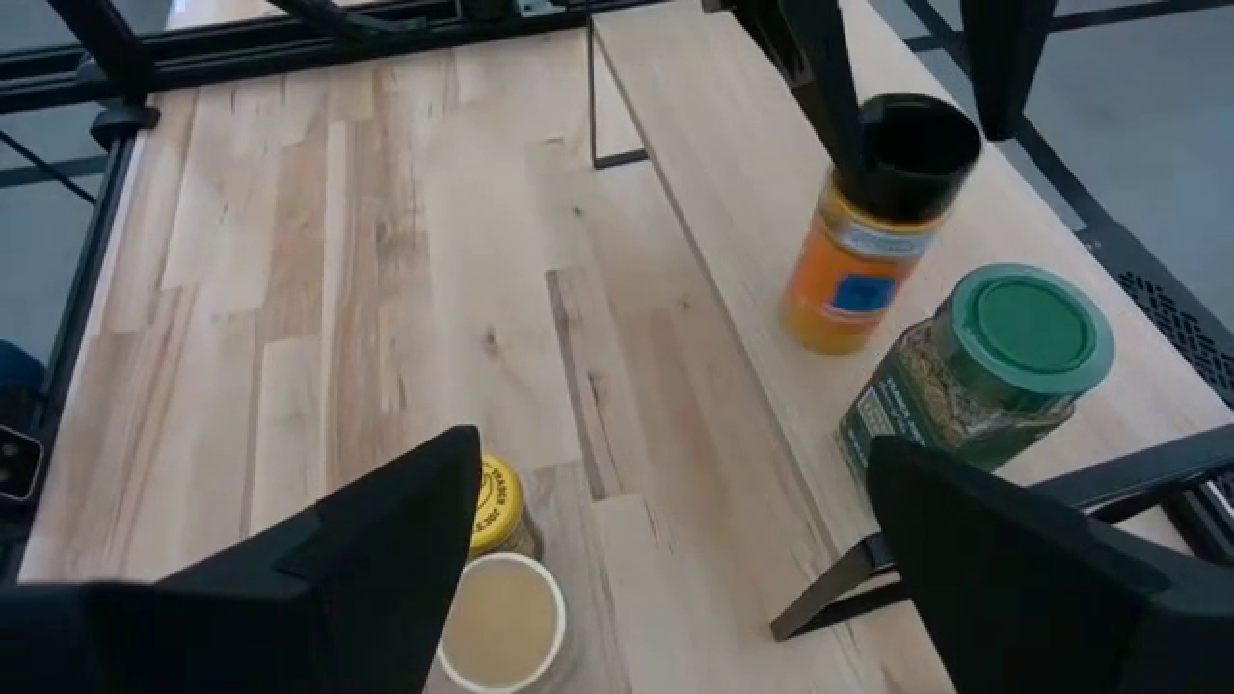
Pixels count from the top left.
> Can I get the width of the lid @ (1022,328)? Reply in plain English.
About 1.7 inches, judging by the image.
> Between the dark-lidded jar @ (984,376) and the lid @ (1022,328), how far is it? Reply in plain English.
~0.7 inches
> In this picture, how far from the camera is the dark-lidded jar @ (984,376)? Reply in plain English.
6.9 inches from the camera.
